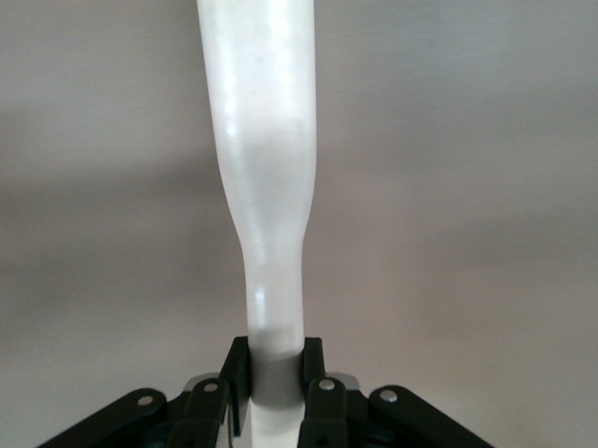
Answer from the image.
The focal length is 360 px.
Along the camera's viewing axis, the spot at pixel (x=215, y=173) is 0.271 metres out.
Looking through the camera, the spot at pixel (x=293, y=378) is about 0.147 metres away.
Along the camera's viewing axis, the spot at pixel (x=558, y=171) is 0.257 metres out.
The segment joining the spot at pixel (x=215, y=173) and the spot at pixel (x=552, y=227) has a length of 0.257 metres.
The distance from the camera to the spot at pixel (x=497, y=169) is 0.259 metres.
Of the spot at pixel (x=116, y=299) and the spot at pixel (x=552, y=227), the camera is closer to the spot at pixel (x=552, y=227).
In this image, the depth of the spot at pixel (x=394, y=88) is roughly 0.245 metres.
